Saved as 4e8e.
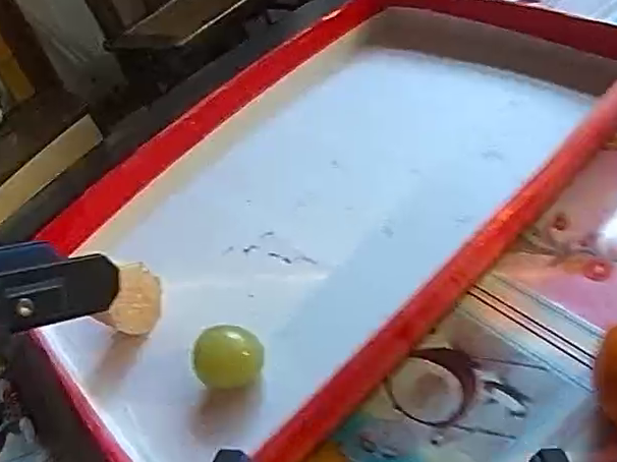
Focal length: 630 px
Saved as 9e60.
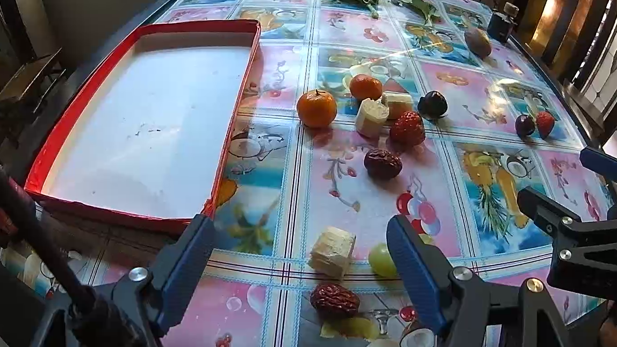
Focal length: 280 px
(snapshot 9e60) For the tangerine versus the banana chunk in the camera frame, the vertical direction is up.
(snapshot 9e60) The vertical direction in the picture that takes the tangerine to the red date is down.
